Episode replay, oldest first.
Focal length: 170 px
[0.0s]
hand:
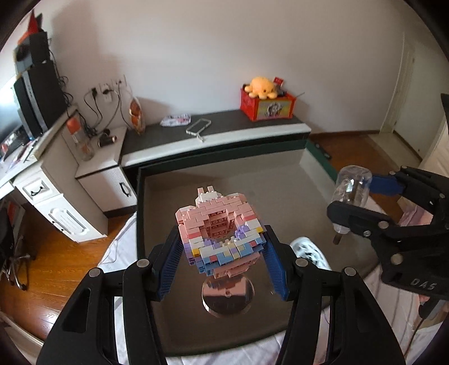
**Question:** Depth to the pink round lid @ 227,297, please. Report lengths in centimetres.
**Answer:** It's 12.3 cm away.

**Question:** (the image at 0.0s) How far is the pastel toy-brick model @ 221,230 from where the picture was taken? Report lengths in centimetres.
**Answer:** 11.4 cm from the camera.

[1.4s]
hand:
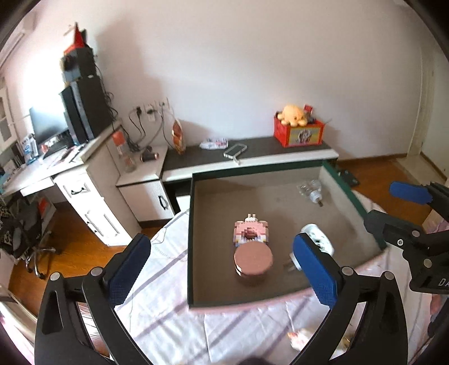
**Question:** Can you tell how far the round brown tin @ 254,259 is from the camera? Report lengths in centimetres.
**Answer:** About 18.2 cm.

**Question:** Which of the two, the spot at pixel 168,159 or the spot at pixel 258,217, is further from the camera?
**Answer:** The spot at pixel 168,159 is further.

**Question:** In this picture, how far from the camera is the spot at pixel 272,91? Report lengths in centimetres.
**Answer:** Depth: 103.5 cm.

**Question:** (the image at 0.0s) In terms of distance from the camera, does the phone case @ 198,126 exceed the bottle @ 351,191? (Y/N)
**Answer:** Y.

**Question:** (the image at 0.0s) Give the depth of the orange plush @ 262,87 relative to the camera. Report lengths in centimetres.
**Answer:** Maybe 88.4 cm.

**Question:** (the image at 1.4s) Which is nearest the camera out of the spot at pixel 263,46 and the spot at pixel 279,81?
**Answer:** It's the spot at pixel 263,46.

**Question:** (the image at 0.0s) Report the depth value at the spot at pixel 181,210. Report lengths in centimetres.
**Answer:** The spot at pixel 181,210 sits about 10.8 cm away.

